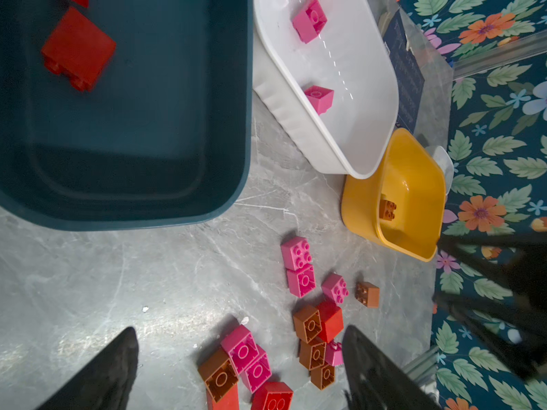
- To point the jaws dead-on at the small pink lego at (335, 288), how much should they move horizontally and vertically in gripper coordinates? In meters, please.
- 0.133 m right, then 0.169 m down
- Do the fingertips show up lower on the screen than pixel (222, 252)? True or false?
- true
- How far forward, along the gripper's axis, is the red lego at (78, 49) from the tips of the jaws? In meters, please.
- approx. 0.131 m
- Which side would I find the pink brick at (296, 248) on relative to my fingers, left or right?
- right
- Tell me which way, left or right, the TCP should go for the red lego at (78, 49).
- left
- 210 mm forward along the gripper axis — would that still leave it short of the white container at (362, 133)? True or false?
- true
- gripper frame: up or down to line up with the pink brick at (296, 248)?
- down
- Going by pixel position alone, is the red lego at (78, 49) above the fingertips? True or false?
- true
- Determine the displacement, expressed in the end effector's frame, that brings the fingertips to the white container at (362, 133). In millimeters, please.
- 172 mm right, then 26 mm up, then 285 mm forward
